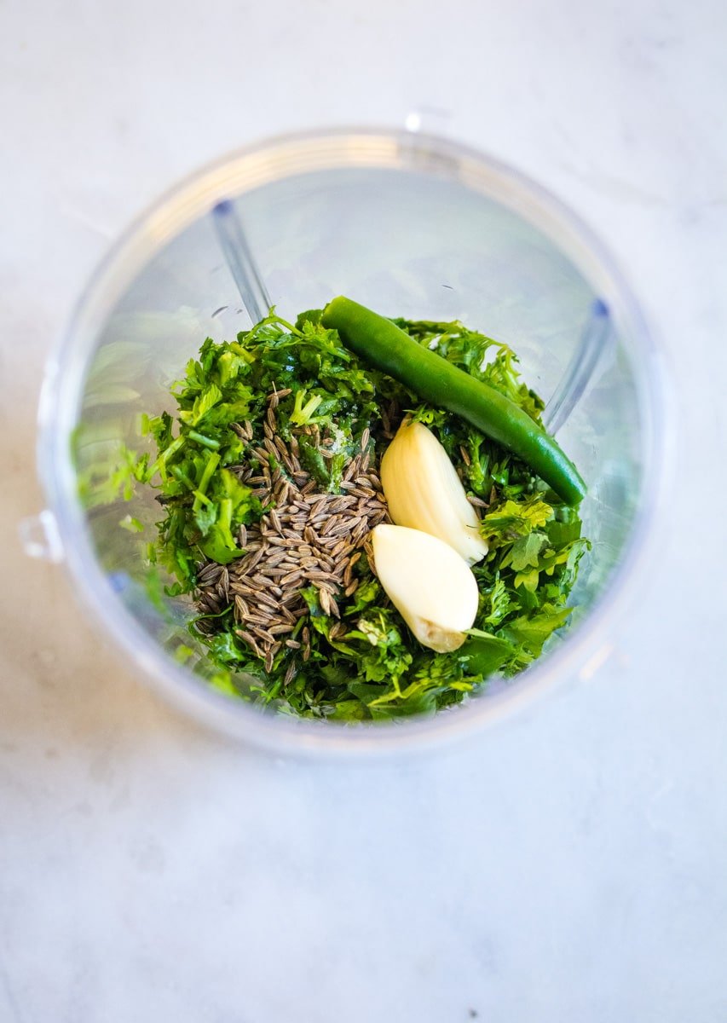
What's the camera's distance to the pile of cumin seeds (centimetres)? Round it. Tell me briefly.
Answer:
Somewhere near 23 centimeters.
What's the camera's distance to the green chili pepper (centimetres)? Round it. Tell me briefly.
Answer:
Somewhere near 23 centimeters.
What's the camera's distance to the peeled garlic clove near (429, 491) (centimetres)? Round it. Tell me briefly.
Answer:
Somewhere near 23 centimeters.
What's the camera's distance to the surface at (389, 708) (centimetres)? Round it. Tell me briefly.
Answer:
Somewhere near 23 centimeters.
What's the camera's distance to the surface at (423, 33) (centimetres)? Round it. Tell me briefly.
Answer:
Somewhere near 26 centimeters.
What's the camera's distance to the chopped green herb (centimetres)? Round it. Tell me briefly.
Answer:
Somewhere near 23 centimeters.
